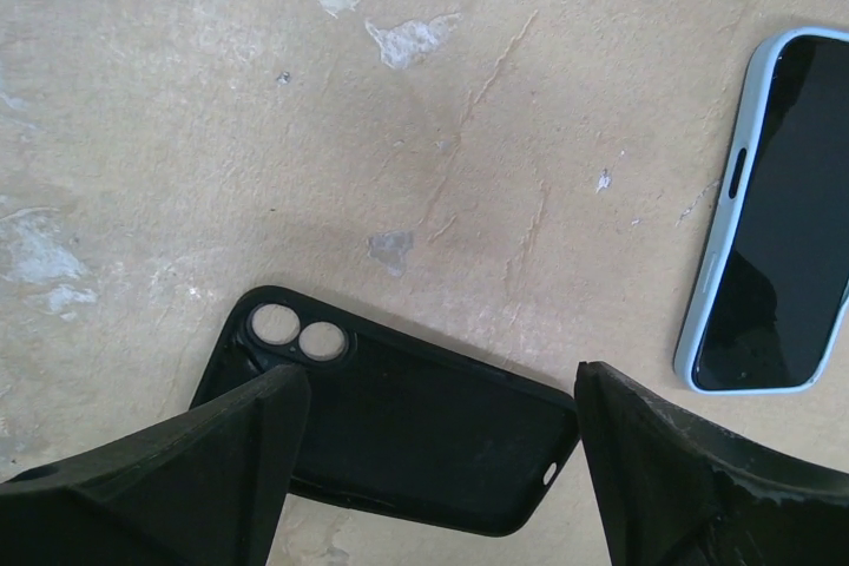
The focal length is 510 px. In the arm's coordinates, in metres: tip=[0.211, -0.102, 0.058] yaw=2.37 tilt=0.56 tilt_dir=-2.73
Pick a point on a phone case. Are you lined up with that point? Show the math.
Phone case: pixel (769, 50)
Going straight down, the gripper lands at: (418, 312)
Offset right in the picture ~ 0.129 m
Offset up in the picture ~ 0.097 m
Picture right, in the arm's axes = (cos(yaw), sin(yaw)) = (cos(2.37), sin(2.37)) = (-0.717, 0.697)
Picture up, in the arm's axes = (-sin(yaw), cos(yaw)) = (-0.697, -0.717)
Move = offset right * picture right + offset up * picture up = 0.129 * (-0.717, 0.697) + 0.097 * (-0.697, -0.717) = (-0.160, 0.020) m
Goal = tip + move = (0.211, -0.102) + (-0.160, 0.020) = (0.051, -0.082) m
Distance to move = sqrt((-0.160)**2 + 0.020**2) = 0.161 m
Lined up (within 0.02 m)? 0.161 >= 0.02, so no
